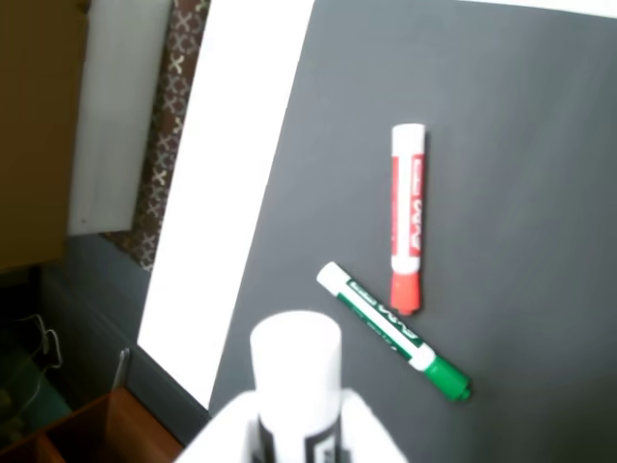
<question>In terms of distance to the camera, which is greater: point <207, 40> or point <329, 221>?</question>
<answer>point <207, 40></answer>
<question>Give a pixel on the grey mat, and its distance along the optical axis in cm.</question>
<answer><521, 116>, 19.8 centimetres</answer>
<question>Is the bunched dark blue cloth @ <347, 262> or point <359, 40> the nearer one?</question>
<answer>bunched dark blue cloth not found</answer>
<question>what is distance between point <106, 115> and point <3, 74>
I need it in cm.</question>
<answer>14.5 centimetres</answer>
